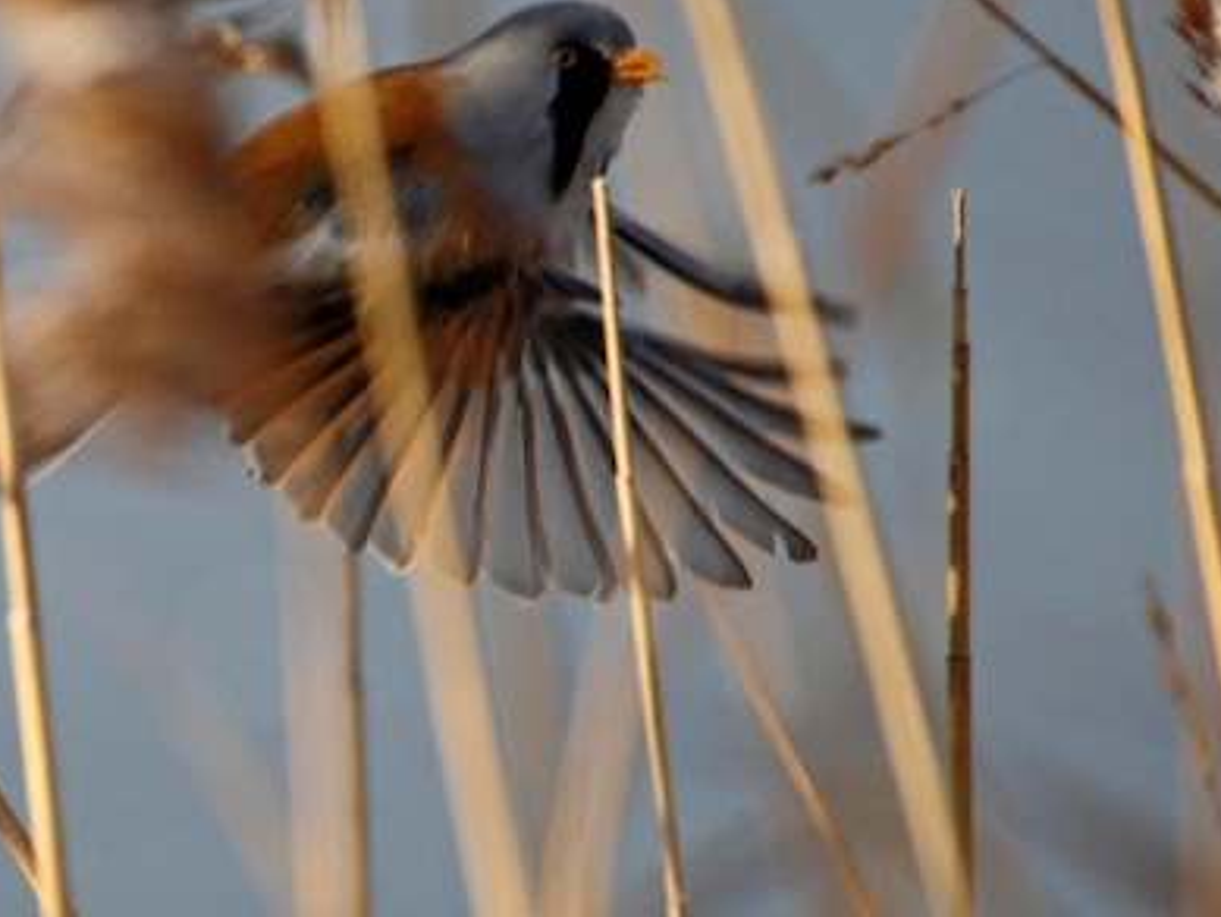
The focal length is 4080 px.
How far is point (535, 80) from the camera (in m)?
0.784
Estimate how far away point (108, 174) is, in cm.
45.9
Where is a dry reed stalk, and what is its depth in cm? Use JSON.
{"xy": [958, 557], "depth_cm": 56.2}
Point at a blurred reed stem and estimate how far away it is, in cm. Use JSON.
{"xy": [14, 500], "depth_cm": 48.3}
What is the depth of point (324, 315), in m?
0.680
